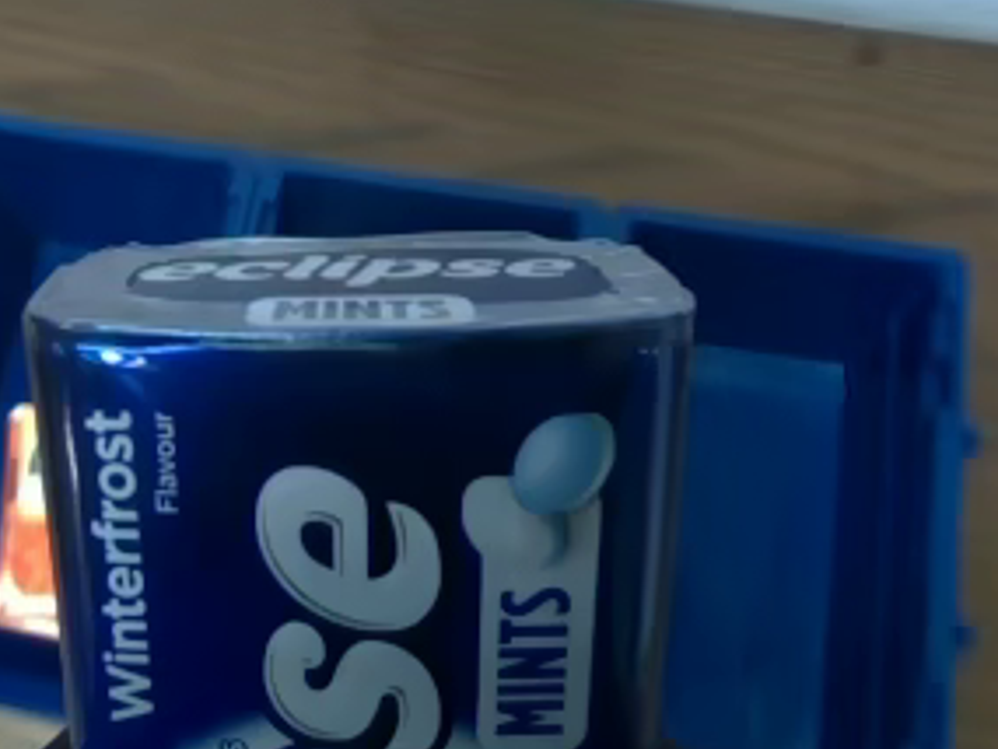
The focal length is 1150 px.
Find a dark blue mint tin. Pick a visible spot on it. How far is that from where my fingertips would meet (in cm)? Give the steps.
Where the fingertips would meet: pixel (392, 723), depth ≈ 9.9 cm
Dark blue mint tin: pixel (365, 572), depth ≈ 6.7 cm
Forward = object depth - fingertip depth = 6.7 - 9.9 = -3.2 cm
Right of the fingertips ≈ -0.2 cm
Down from the fingertips ≈ -1.9 cm
Distance = √(forward² + right² + down²) = √((-3.2)² + (-0.2)² + (-1.9)²) = 3.7 cm
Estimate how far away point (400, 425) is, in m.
0.064
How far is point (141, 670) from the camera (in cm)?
6.9
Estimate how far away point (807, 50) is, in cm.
43.0
